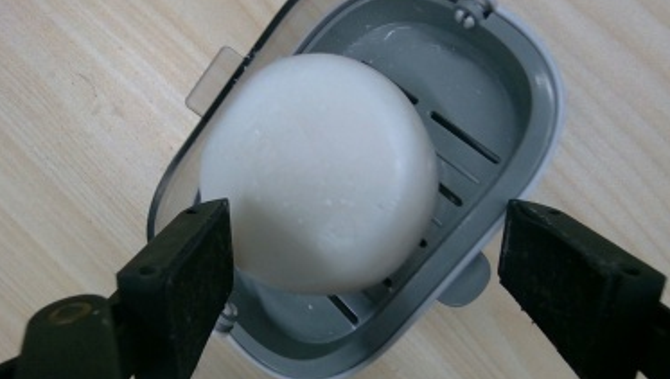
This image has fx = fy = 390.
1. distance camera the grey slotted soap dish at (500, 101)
Its depth is about 118 millimetres.
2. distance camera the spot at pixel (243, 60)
Its depth is about 158 millimetres.
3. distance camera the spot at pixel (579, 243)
Its depth is about 72 millimetres.
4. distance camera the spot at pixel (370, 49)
Its depth is about 126 millimetres.
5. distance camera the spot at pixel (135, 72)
Its depth is about 163 millimetres.
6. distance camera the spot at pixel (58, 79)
Its depth is about 165 millimetres.
